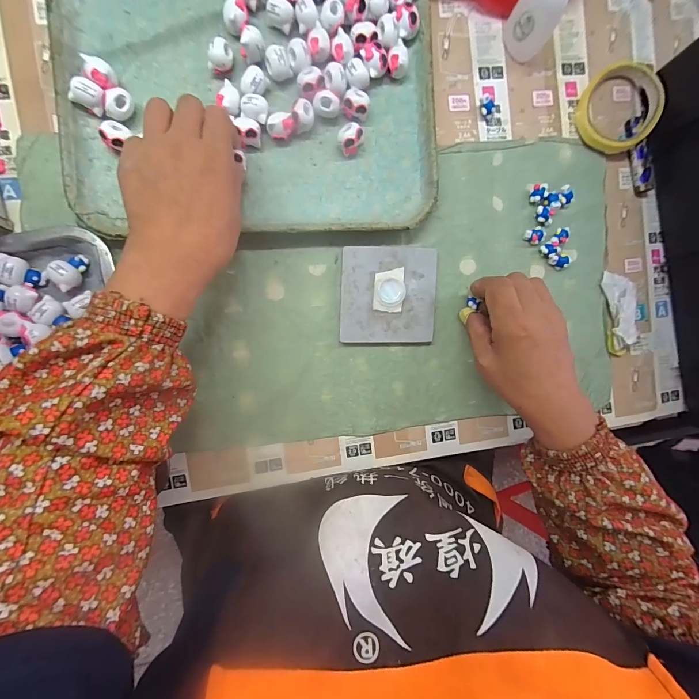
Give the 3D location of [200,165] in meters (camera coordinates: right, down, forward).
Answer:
(-0.107, -0.131, 0.235)

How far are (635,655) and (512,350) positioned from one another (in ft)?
0.663

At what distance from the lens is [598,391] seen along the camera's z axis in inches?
14.90

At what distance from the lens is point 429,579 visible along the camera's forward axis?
0.231 meters

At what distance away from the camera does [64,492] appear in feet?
0.628

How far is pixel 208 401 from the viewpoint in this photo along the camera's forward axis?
0.333 m

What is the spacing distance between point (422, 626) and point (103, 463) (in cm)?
22.6

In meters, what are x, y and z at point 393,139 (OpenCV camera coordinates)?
(0.045, -0.215, 0.337)

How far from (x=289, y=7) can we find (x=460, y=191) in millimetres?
232

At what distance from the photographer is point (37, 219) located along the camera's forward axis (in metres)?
0.305

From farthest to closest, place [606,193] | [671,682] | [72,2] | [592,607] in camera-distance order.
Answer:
[606,193], [72,2], [592,607], [671,682]

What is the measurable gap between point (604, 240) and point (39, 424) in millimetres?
520

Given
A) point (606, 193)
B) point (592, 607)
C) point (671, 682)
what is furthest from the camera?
point (606, 193)

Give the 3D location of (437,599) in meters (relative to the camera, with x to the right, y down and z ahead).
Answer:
(0.059, 0.166, 0.218)

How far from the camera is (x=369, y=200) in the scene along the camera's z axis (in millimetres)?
337

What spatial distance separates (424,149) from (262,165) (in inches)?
6.43

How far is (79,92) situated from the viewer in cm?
28.1

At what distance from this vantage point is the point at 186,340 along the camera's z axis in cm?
32.4

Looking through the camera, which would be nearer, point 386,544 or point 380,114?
point 386,544

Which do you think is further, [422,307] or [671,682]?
[422,307]

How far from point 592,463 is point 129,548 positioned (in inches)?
13.99

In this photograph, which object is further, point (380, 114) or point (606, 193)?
point (606, 193)

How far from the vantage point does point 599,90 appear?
0.362m
